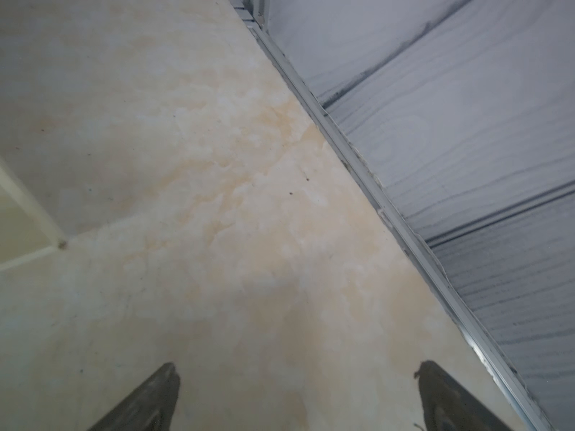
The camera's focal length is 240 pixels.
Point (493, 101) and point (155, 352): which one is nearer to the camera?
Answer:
point (155, 352)
